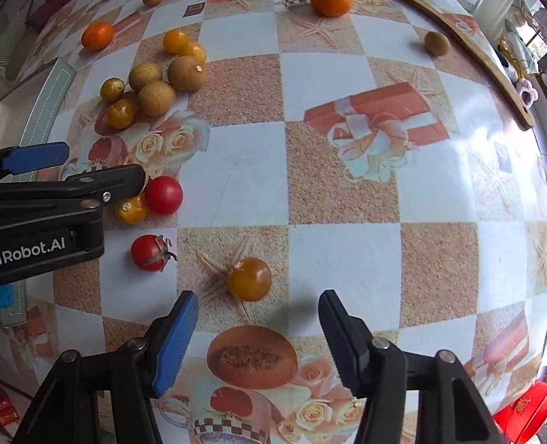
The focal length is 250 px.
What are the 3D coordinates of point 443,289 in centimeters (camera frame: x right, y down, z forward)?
(10.8, 4.0, 12.2)

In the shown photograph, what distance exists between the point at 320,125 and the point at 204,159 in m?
0.07

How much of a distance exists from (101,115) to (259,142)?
0.15 meters

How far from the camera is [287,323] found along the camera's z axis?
0.420 feet

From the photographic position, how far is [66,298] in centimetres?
14.0

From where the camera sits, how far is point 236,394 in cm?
12.1

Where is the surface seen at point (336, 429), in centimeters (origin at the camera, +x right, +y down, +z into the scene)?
(4.3, 13.0, 11.0)

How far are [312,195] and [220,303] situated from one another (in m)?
0.08

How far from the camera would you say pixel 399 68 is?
14.4cm

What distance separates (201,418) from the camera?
11.6 centimetres

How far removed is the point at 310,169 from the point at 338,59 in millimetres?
96

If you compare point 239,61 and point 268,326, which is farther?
point 239,61

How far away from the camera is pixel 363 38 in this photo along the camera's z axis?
0.15 metres

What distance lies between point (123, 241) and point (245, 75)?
0.469 ft

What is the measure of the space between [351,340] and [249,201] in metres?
0.09

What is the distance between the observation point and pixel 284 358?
0.12 m

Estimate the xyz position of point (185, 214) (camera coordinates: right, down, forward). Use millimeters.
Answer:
(-53, -5, 140)

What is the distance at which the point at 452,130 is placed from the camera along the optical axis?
135 mm

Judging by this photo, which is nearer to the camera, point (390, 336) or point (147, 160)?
point (390, 336)

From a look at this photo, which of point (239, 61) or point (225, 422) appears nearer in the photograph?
point (225, 422)

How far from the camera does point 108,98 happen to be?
147 mm
